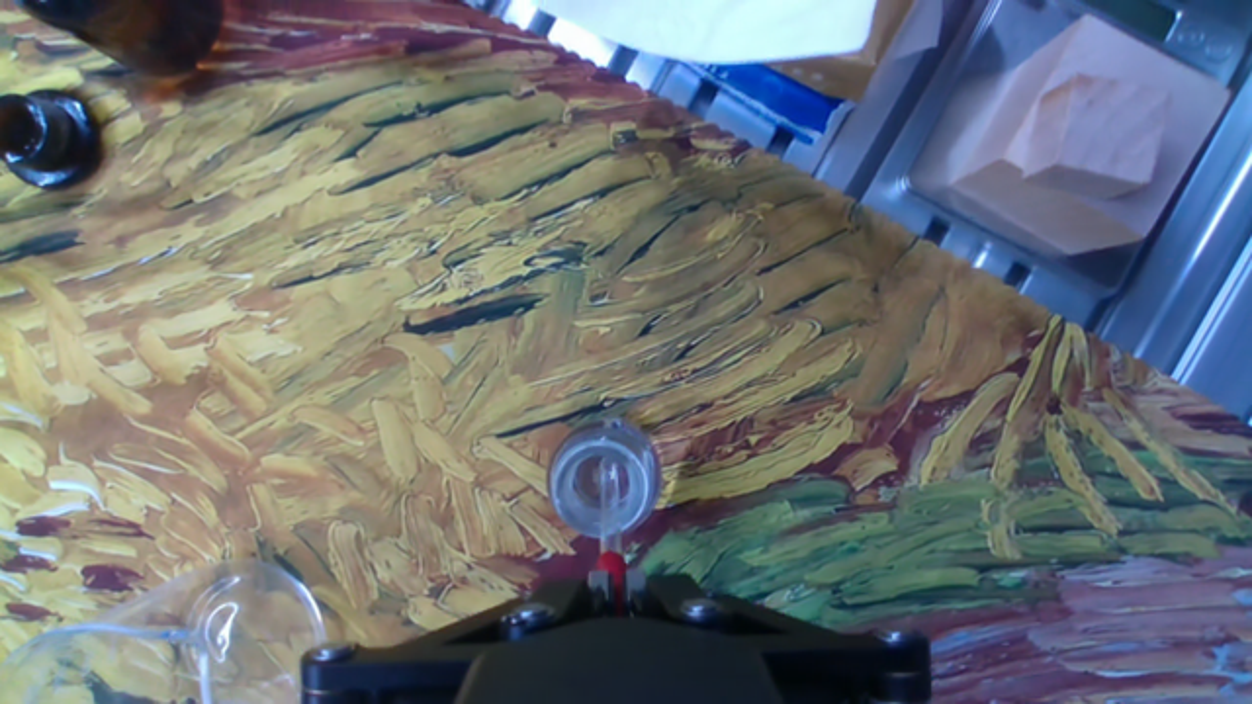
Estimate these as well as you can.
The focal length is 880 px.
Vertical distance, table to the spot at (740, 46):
93 millimetres
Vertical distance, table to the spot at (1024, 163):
79 millimetres
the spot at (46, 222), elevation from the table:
0 millimetres
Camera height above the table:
395 millimetres
